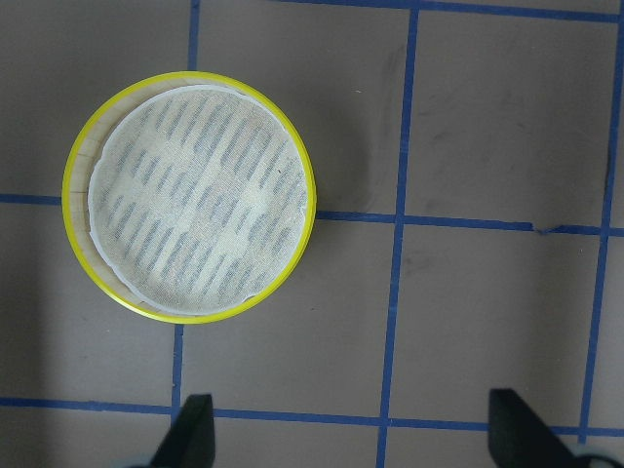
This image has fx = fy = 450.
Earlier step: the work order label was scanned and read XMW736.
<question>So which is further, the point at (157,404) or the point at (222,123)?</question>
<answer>the point at (157,404)</answer>
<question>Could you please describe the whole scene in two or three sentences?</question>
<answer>A round object with a yellow rim and a pale, grey-striped inside sits on a grey-brown surface marked with a grid of blue lines. The rest of the surface is mostly empty. Two dark gripper fingers are partly visible along the bottom edge of the photo.</answer>
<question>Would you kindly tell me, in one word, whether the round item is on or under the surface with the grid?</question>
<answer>On</answer>
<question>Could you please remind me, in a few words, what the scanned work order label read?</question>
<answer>It read XMW736.</answer>
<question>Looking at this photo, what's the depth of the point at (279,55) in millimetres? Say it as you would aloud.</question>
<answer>four hundred ninety-nine millimetres</answer>
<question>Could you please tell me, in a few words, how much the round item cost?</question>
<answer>Can't tell from the photo.</answer>
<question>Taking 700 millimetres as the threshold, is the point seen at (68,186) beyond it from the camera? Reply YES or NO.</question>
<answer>NO</answer>
